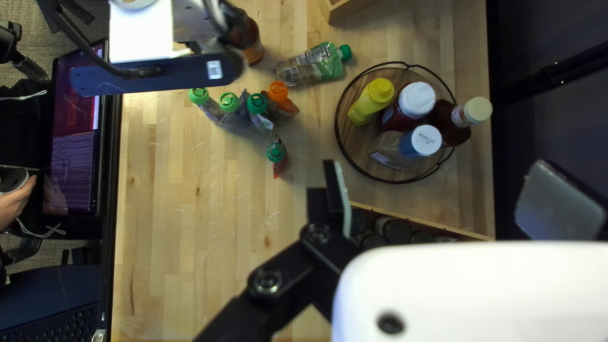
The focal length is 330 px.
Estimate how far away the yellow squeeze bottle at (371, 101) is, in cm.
55.4
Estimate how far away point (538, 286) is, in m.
0.076
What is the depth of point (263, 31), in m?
0.703
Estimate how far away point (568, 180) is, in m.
0.130
